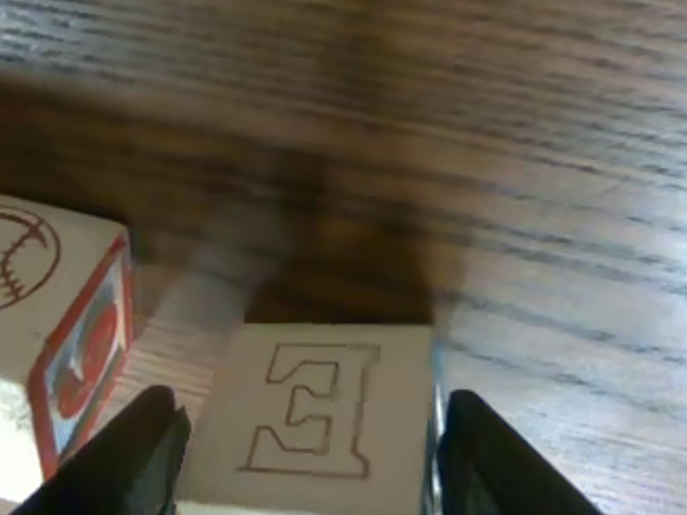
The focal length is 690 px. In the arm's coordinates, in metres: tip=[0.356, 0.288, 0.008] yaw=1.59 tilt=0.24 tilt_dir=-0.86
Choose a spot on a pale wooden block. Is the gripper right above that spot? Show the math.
Pale wooden block: pixel (305, 477)
Where the gripper would land: (305, 423)
Offset right in the picture ≈ 0.002 m
Offset up in the picture ≈ 0.007 m (measured parallel to the ground, though from here the point appears below the landing spot)
Picture right, in the arm's axes = (cos(yaw), sin(yaw)) = (cos(1.59), sin(1.59)) = (-0.019, 1.000)
Picture up, in the arm's axes = (-sin(yaw), cos(yaw)) = (-1.000, -0.019)
Move = offset right · picture right + offset up · picture up = 0.002 · (-0.019, 1.000) + 0.007 · (-1.000, -0.019) = (-0.007, 0.002) m
Target = tip + move = (0.356, 0.288) + (-0.007, 0.002) = (0.349, 0.290) m
Length of the move = √((-0.007)² + 0.002²) = 0.007 m
Lined up (within 0.02 m)? 0.007 < 0.02, so yes
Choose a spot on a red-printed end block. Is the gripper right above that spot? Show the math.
Red-printed end block: pixel (79, 364)
Where the gripper would land: (305, 423)
Offset right in the picture ≈ -0.030 m
Offset up in the picture ≈ 0.010 m
Picture right, in the arm's axes = (cos(yaw), sin(yaw)) = (cos(1.59), sin(1.59)) = (-0.019, 1.000)
Picture up, in the arm's axes = (-sin(yaw), cos(yaw)) = (-1.000, -0.019)
Move = offset right · picture right + offset up · picture up = -0.030 · (-0.019, 1.000) + 0.010 · (-1.000, -0.019) = (-0.009, -0.030) m
Target = tip + move = (0.356, 0.288) + (-0.009, -0.030) = (0.347, 0.258) m
Length of the move = √((-0.009)² + (-0.030)²) = 0.031 m
Lined up (within 0.02 m)? 0.031 ≥ 0.02, so no
